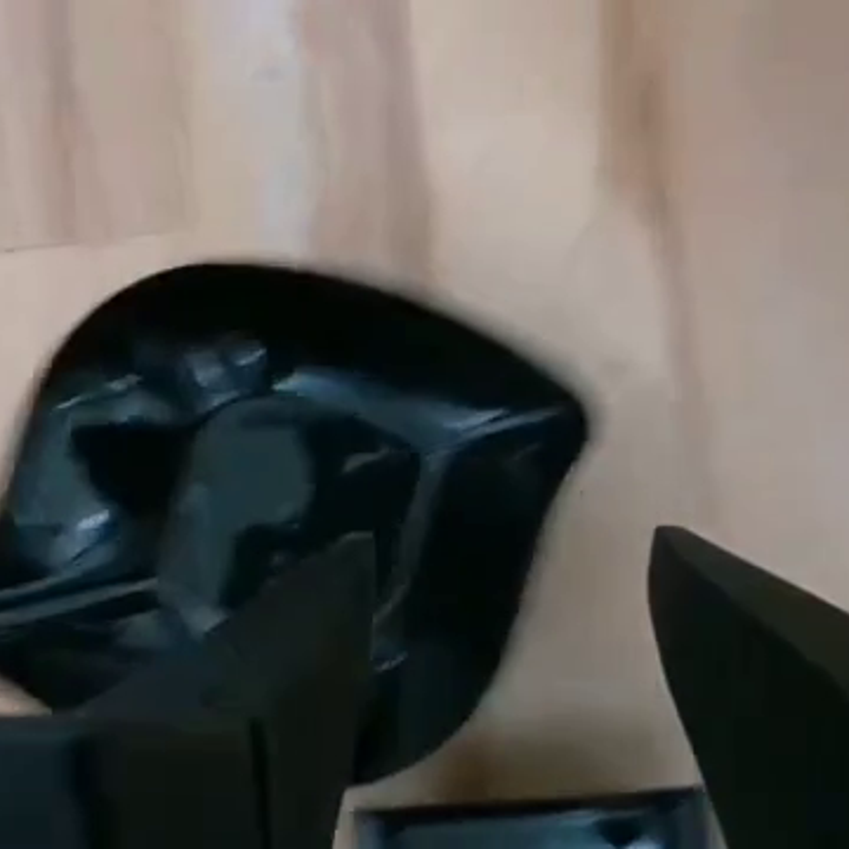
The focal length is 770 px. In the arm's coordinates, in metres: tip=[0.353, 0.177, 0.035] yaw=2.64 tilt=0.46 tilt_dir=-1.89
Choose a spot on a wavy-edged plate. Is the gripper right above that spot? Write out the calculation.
Wavy-edged plate: pixel (265, 520)
Going straight down, the gripper lands at: (506, 550)
Gap right in the image ≈ -0.041 m
Gap up in the image ≈ 0.006 m
Image right, in the arm's axes = (cos(yaw), sin(yaw)) = (cos(2.64), sin(2.64)) = (-0.877, 0.481)
Image up, in the arm's axes = (-sin(yaw), cos(yaw)) = (-0.481, -0.877)
Move = gap right · image right + gap up · image up = -0.041 · (-0.877, 0.481) + 0.006 · (-0.481, -0.877) = (0.033, -0.025) m
Goal = tip + move = (0.353, 0.177) + (0.033, -0.025) = (0.386, 0.152) m
Distance to move = √(0.033² + (-0.025)²) = 0.041 m
Lined up (within 0.02 m)? 0.041 ≥ 0.02, so no
